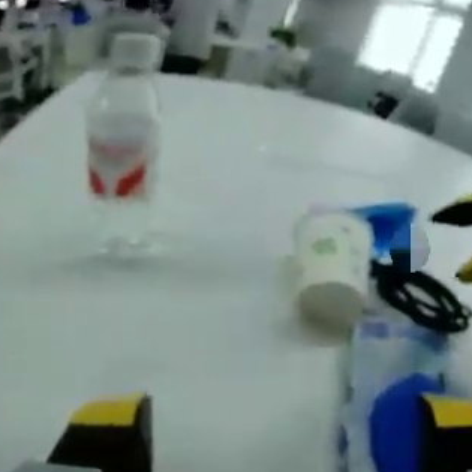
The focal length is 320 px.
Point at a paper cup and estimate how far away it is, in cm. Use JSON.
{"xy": [334, 240], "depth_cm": 25.2}
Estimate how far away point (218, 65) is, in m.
2.55
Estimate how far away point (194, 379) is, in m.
0.19
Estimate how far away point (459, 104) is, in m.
2.39
